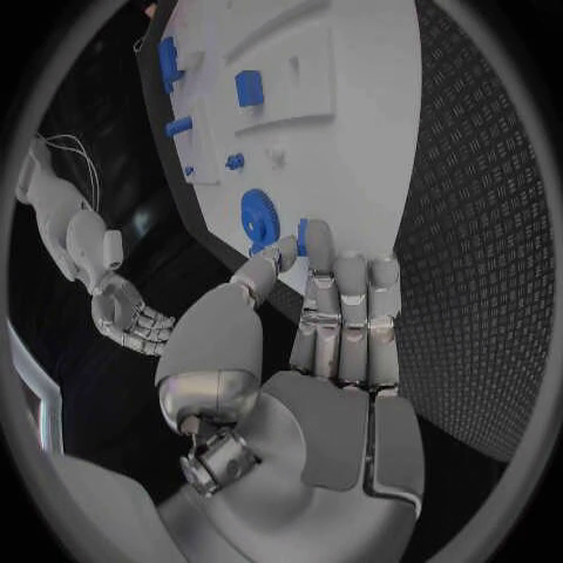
depth order the spot at pixel [279, 164] vs the spot at pixel [265, 197] - farther = spot at pixel [265, 197]
farther object (the spot at pixel [190, 277] | the spot at pixel [276, 210]) = spot at pixel [190, 277]
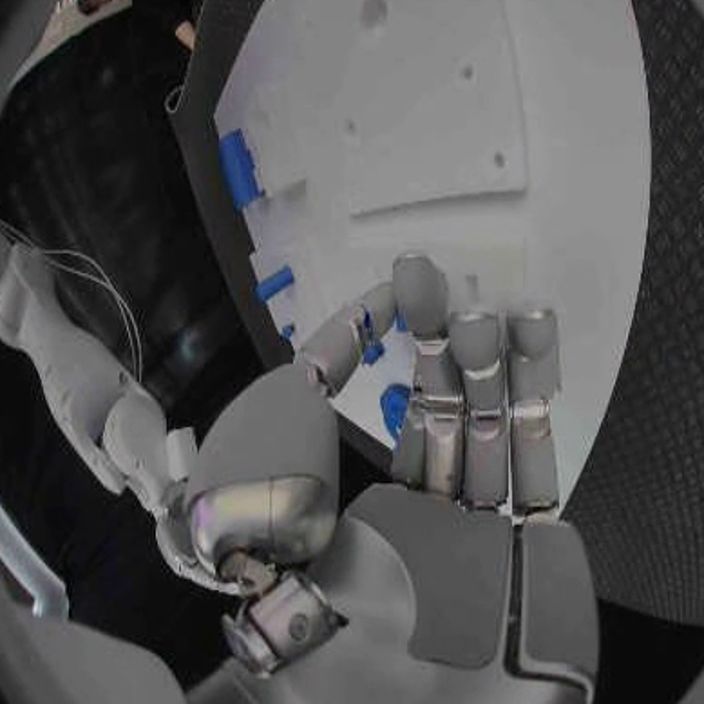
depth order the spot at pixel [341, 82] vs the spot at pixel [248, 228] - farther = spot at pixel [248, 228]
farther object (the spot at pixel [598, 232] | the spot at pixel [272, 359]) = spot at pixel [272, 359]
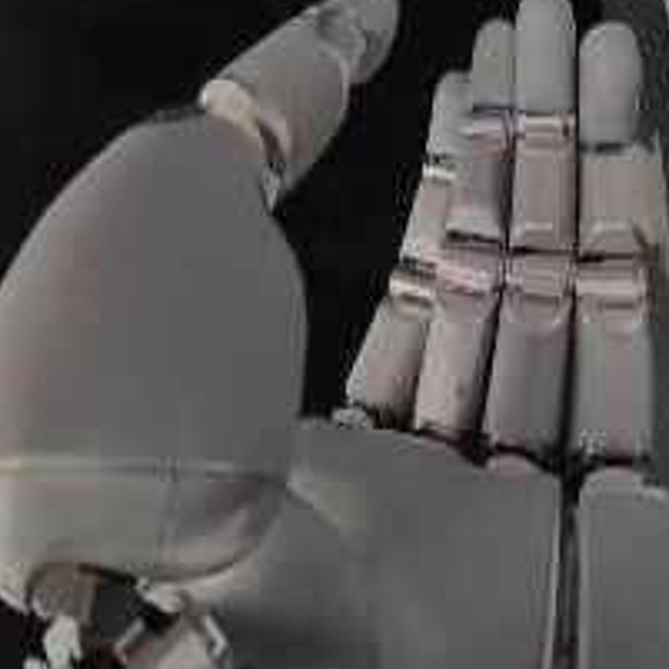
depth order the spot at pixel [161, 8] vs the spot at pixel [647, 31] - farther = spot at pixel [161, 8]
farther object (the spot at pixel [667, 91] | the spot at pixel [171, 34]) = spot at pixel [171, 34]
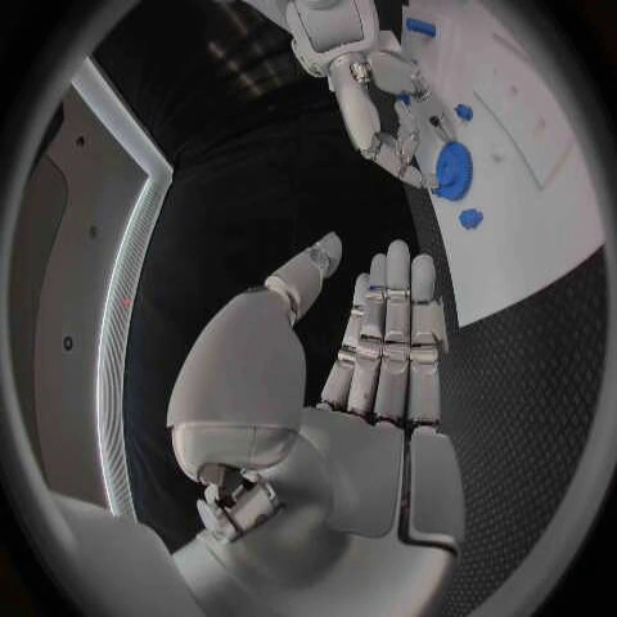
depth order the spot at pixel [449, 224] vs the spot at pixel [220, 196] - farther = spot at pixel [220, 196]
farther object (the spot at pixel [223, 129] | the spot at pixel [216, 296]) = spot at pixel [223, 129]
